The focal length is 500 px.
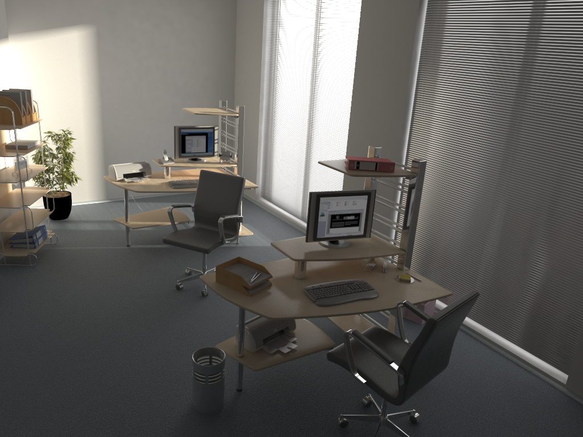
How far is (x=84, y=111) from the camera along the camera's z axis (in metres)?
6.60

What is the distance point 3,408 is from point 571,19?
4496 mm

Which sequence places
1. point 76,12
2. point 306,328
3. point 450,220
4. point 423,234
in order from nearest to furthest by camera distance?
point 306,328, point 450,220, point 423,234, point 76,12

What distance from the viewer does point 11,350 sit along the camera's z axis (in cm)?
374

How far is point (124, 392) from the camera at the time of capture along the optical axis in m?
3.38

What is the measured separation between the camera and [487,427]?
3.29 metres

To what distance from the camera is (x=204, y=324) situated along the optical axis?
4.25 metres

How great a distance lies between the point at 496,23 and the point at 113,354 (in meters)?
3.85

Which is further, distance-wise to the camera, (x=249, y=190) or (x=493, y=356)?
(x=249, y=190)

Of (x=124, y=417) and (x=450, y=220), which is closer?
(x=124, y=417)

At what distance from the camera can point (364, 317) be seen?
428 centimetres

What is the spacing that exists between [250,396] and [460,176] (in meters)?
2.52

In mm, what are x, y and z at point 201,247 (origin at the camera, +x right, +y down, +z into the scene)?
(-793, 258, 4434)

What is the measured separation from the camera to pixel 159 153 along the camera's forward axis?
731 cm

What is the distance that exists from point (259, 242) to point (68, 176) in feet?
8.14

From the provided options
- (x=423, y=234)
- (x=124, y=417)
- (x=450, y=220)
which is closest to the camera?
(x=124, y=417)

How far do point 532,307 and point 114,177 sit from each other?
425 cm

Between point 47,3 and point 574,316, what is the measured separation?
6381mm

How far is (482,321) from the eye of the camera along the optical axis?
434 cm

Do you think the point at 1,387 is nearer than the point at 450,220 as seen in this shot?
Yes

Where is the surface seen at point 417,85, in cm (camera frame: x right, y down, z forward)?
(116, -123, 464)

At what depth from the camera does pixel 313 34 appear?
6030 mm

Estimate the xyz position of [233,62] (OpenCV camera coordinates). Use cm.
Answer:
(-86, -231, 747)
